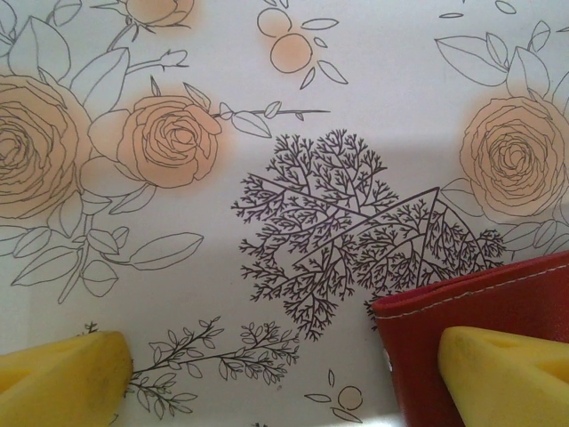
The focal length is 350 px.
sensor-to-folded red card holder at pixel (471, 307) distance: 9.2 centimeters
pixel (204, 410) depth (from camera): 9.6 centimeters
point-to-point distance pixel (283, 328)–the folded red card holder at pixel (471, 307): 5.2 centimeters
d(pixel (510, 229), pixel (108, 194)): 12.1 centimeters
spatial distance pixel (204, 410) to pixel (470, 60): 13.1 centimeters
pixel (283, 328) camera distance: 9.9 centimeters
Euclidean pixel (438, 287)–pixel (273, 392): 5.6 centimeters
